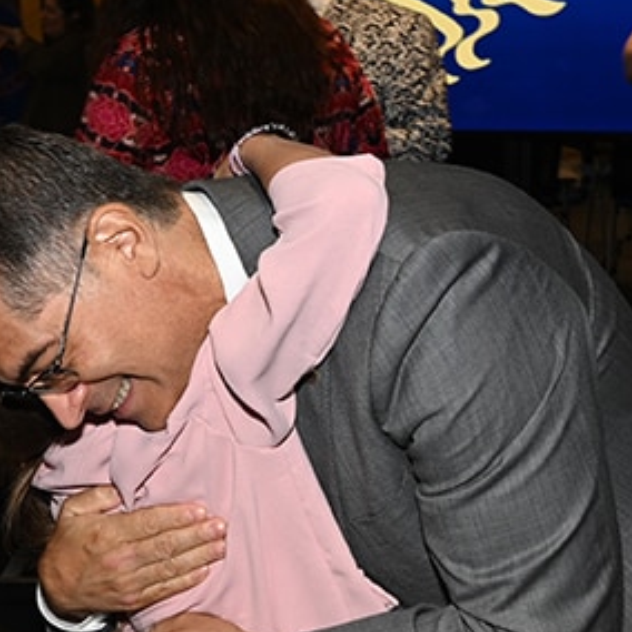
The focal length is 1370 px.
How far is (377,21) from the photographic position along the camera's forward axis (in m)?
2.95

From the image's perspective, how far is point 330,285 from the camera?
3.05 feet

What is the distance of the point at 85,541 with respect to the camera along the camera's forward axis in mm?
1092

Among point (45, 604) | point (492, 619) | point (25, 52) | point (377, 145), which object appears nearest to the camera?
point (492, 619)

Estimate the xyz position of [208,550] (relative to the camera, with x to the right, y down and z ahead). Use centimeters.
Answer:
(-8, 18, 103)

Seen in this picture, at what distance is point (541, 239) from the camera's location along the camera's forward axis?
1040 mm

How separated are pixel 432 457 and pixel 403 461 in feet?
0.25

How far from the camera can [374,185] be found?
0.98m

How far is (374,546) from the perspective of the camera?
3.46ft

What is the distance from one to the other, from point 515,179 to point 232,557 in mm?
3541

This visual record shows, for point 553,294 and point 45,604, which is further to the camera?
point 45,604

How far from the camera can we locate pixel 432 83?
297 centimetres

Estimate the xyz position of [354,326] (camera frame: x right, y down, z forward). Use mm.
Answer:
(27, 7, 959)

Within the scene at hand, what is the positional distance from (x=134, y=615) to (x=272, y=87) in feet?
4.50

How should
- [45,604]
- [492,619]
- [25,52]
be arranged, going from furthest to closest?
[25,52] → [45,604] → [492,619]

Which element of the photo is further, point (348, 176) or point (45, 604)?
point (45, 604)

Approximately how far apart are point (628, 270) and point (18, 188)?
7071 millimetres

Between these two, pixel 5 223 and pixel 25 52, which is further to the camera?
pixel 25 52

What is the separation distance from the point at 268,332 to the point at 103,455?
262 millimetres

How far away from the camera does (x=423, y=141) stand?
9.71 feet

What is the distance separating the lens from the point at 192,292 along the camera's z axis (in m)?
1.01

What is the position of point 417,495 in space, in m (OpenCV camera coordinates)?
(0.07, 0.13, 0.98)

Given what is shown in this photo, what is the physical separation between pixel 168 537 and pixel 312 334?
8.6 inches
